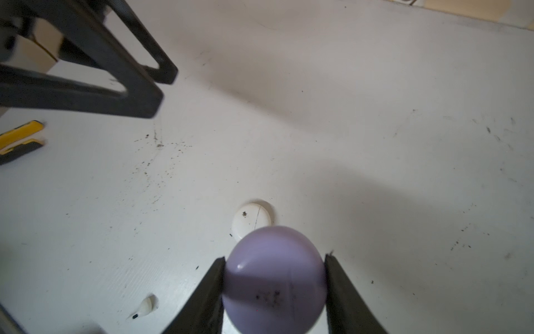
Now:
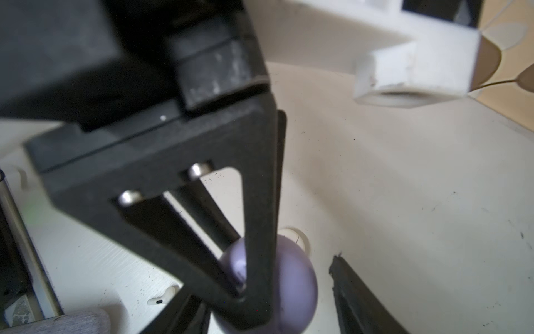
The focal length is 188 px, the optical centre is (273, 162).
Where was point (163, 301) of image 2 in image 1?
[139, 315]
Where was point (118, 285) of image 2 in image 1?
[95, 314]
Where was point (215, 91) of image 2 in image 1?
out of view
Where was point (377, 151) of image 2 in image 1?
[328, 95]
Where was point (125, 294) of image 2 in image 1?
[104, 320]
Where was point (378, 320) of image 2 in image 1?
on the gripper
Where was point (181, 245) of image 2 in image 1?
moved
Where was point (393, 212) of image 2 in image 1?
[354, 150]
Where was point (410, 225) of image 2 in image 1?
[374, 157]
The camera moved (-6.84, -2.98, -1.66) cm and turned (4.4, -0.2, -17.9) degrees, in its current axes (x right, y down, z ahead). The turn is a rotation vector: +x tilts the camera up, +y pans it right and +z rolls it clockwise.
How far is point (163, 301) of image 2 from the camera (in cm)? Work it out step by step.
Match in image 1: (139, 315)
Lens distortion: small, but non-square pixels can throw off triangulation
Depth ≈ 22.0 cm
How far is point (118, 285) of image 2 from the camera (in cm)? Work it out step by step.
Match in image 1: (95, 314)
Lens distortion: small, but non-square pixels can throw off triangulation
Depth ≈ 23.6 cm
